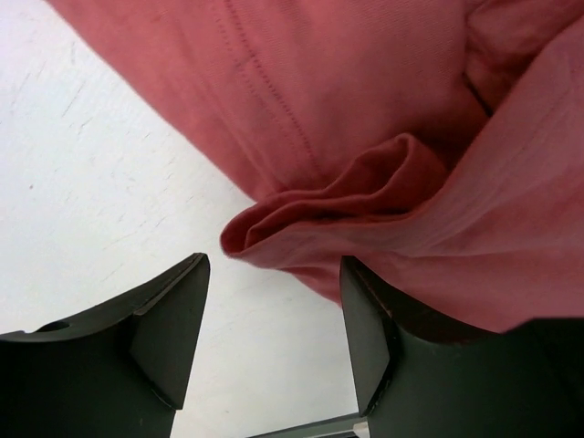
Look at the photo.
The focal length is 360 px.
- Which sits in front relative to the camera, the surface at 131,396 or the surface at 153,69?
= surface at 131,396
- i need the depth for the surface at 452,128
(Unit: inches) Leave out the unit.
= 4.9
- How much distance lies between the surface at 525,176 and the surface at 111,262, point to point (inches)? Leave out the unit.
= 9.7
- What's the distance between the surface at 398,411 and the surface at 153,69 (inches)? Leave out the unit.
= 5.8
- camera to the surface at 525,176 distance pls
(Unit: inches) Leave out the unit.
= 4.8
